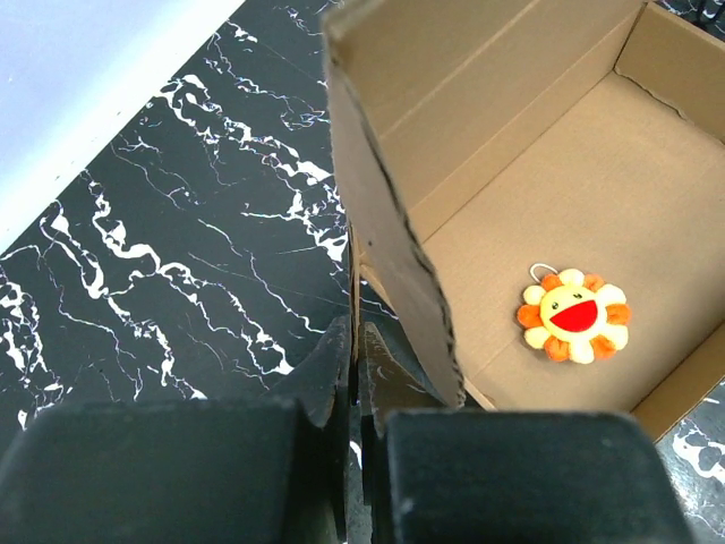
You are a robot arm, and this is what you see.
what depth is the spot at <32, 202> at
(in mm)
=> About 399 millimetres
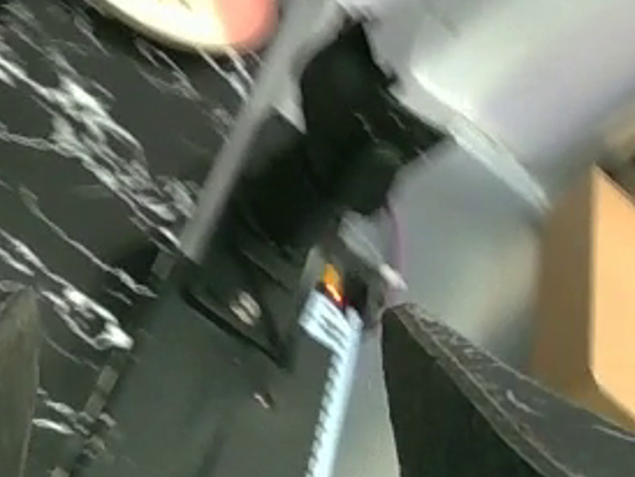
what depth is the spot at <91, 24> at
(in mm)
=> About 584 millimetres
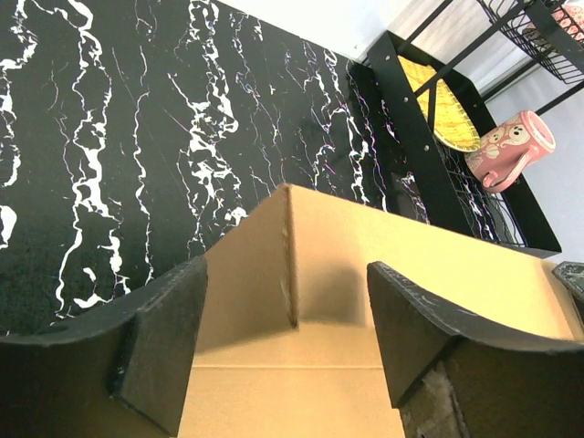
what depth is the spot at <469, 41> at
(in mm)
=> About 670 millimetres
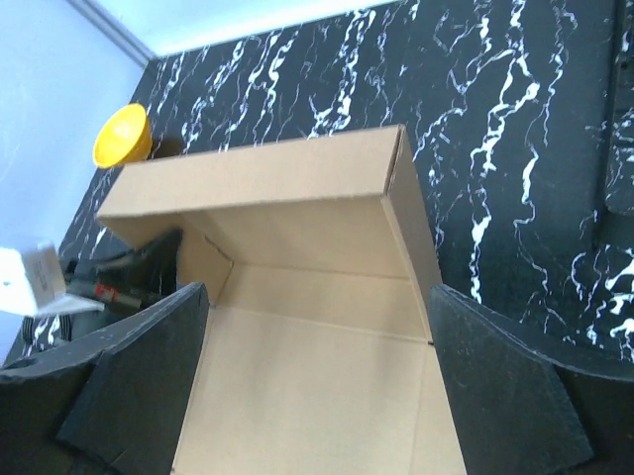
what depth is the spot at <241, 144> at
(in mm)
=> About 580 millimetres
